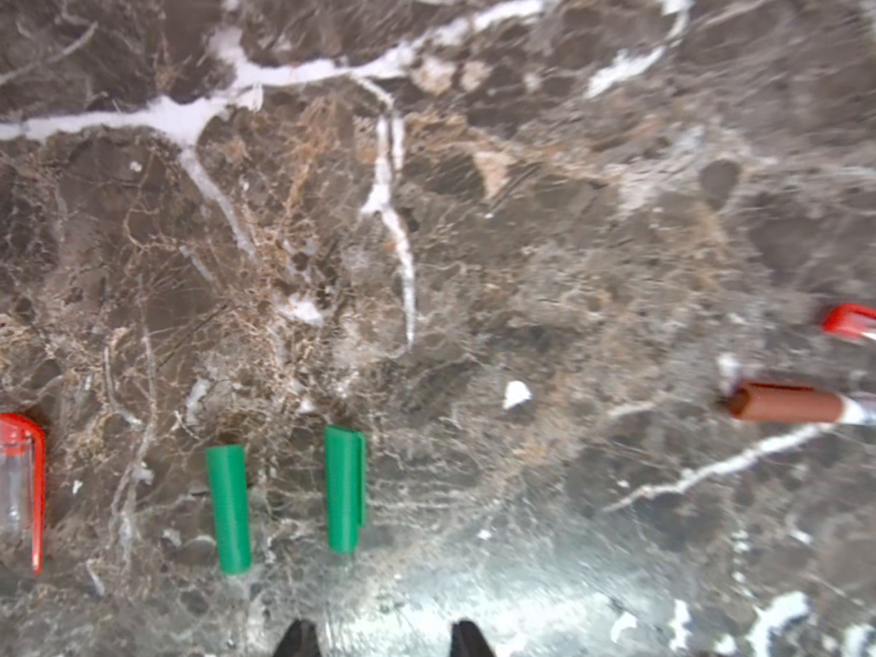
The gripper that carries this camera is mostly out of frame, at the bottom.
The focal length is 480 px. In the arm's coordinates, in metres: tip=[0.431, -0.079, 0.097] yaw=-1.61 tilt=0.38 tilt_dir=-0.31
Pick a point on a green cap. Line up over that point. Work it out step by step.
Green cap: pixel (228, 509)
Going straight down, the gripper lands at: (352, 508)
Offset right in the image ≈ -0.041 m
Offset up in the image ≈ 0.002 m
Image right, in the arm's axes = (cos(yaw), sin(yaw)) = (cos(-1.61), sin(-1.61)) = (-0.039, -0.999)
Image up, in the arm's axes = (-sin(yaw), cos(yaw)) = (0.999, -0.039)
Move = offset right * image right + offset up * image up = -0.041 * (-0.039, -0.999) + 0.002 * (0.999, -0.039) = (0.004, 0.041) m
Goal = tip + move = (0.431, -0.079) + (0.004, 0.041) = (0.435, -0.038) m
Distance to move = sqrt(0.004^2 + 0.041^2) = 0.041 m
Lined up already (within 0.02 m)? 0.041 >= 0.02, so no
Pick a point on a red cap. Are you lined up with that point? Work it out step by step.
Red cap: pixel (19, 492)
Going straight down, the gripper lands at: (352, 508)
Offset right in the image ≈ -0.109 m
Offset up in the image ≈ 0.007 m
Image right, in the arm's axes = (cos(yaw), sin(yaw)) = (cos(-1.61), sin(-1.61)) = (-0.039, -0.999)
Image up, in the arm's axes = (-sin(yaw), cos(yaw)) = (0.999, -0.039)
Move = offset right * image right + offset up * image up = -0.109 * (-0.039, -0.999) + 0.007 * (0.999, -0.039) = (0.011, 0.109) m
Goal = tip + move = (0.431, -0.079) + (0.011, 0.109) = (0.442, 0.030) m
Distance to move = sqrt(0.011^2 + 0.109^2) = 0.110 m
Lined up (within 0.02 m)? 0.110 >= 0.02, so no
